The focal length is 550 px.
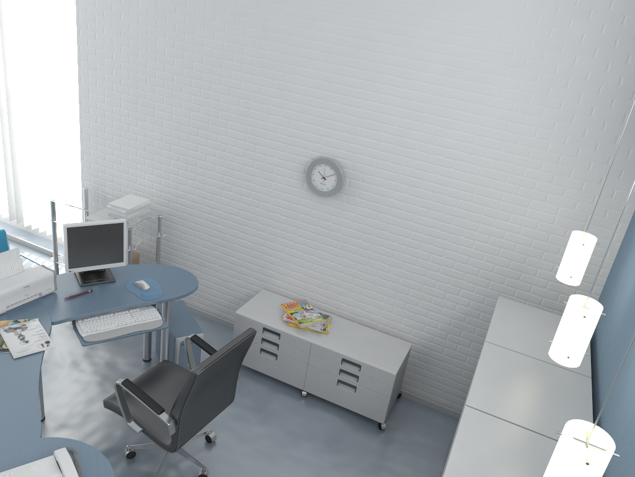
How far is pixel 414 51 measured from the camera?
334cm

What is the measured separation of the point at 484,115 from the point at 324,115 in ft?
3.42

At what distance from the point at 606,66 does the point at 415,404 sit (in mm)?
2567

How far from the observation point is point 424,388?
13.4 feet

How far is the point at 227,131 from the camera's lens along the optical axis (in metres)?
4.07

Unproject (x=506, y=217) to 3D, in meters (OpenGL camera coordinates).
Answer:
(1.18, 0.13, -3.44)

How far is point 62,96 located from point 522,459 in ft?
14.8

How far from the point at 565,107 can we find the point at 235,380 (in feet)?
7.99

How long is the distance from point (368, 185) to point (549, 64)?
1317 mm

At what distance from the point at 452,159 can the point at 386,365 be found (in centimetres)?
141

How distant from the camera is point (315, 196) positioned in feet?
12.9

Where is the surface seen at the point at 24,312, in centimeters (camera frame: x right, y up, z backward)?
(-168, -43, -315)

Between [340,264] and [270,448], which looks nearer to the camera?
[270,448]

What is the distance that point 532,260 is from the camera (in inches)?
136

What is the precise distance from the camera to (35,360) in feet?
9.19

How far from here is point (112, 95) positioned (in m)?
4.41

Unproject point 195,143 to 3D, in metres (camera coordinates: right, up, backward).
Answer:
(-0.94, 0.73, -4.23)

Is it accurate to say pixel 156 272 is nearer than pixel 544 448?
No

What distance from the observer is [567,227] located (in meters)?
3.31

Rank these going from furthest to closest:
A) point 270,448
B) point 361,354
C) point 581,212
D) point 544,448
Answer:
point 361,354
point 270,448
point 581,212
point 544,448

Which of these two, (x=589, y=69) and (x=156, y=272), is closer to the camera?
(x=589, y=69)

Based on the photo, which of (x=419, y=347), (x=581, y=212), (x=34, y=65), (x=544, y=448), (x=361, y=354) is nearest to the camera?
(x=544, y=448)

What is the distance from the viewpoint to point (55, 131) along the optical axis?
16.1 ft
